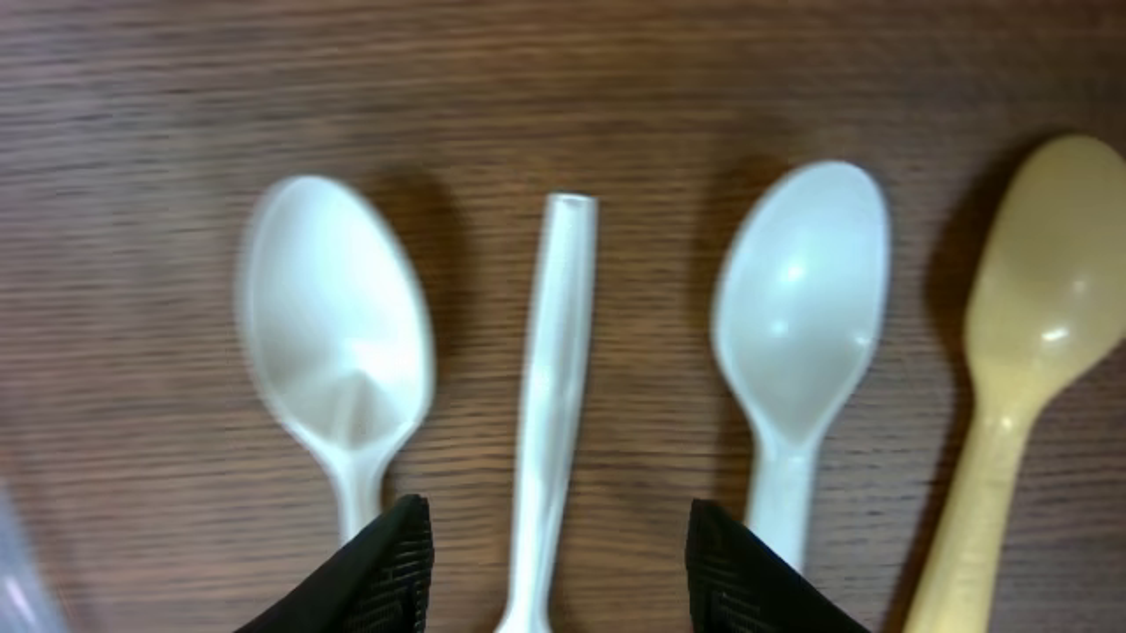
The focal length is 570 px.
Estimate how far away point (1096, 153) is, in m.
0.11
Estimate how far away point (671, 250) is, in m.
0.12
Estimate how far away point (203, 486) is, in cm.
13.5
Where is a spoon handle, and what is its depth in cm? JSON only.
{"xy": [555, 387], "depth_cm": 12.7}
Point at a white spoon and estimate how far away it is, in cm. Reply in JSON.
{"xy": [335, 343], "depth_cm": 11.5}
